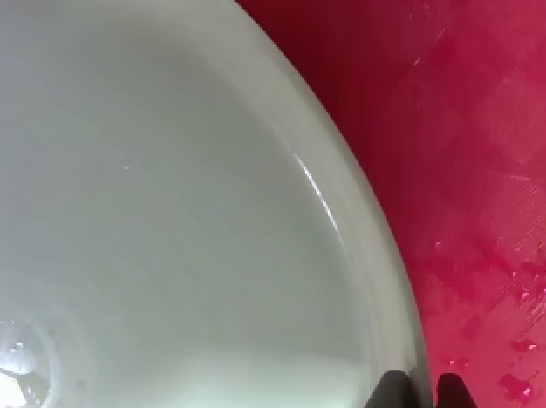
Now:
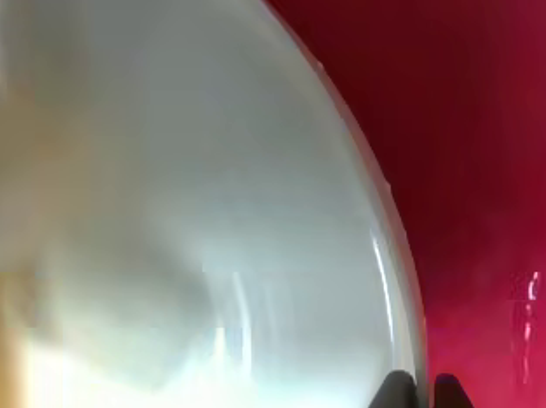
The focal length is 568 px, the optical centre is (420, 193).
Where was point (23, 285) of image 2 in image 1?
out of view
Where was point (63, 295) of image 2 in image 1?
out of view
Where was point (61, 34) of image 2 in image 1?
out of view
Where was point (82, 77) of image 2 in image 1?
out of view
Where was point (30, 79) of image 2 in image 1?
out of view
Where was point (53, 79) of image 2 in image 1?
out of view
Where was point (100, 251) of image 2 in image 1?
out of view
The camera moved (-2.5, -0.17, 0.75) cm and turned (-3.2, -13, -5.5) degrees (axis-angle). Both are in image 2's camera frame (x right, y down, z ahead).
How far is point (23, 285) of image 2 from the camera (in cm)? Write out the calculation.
Match in image 1: out of view, so can't triangulate
Estimated depth ≈ 14.4 cm
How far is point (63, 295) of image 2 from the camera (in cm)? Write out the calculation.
Match in image 1: out of view, so can't triangulate
Estimated depth ≈ 14.1 cm
